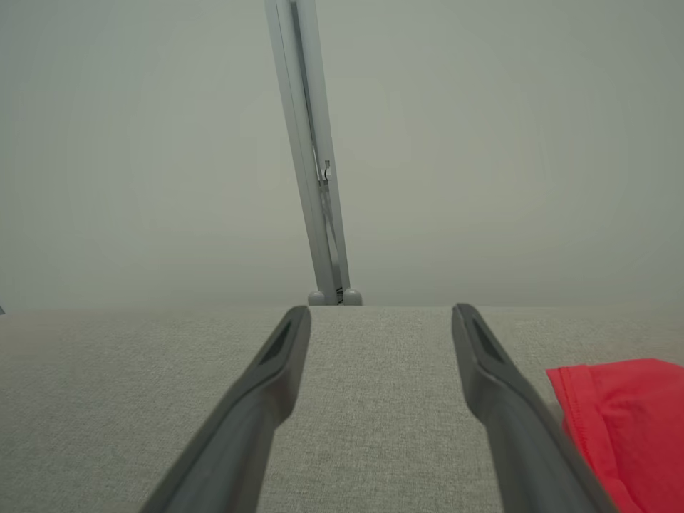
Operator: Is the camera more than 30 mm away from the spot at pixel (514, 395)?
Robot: Yes.
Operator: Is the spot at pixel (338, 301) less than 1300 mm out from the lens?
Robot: Yes.
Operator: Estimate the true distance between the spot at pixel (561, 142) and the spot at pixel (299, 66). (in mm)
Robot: 448 mm.
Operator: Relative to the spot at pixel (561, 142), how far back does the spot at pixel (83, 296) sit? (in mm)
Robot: 398 mm.
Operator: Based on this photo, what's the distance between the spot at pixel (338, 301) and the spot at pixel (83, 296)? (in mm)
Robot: 667 mm.
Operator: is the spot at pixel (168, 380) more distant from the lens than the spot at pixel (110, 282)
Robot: No.
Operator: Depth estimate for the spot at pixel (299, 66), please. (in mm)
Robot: 619 mm.
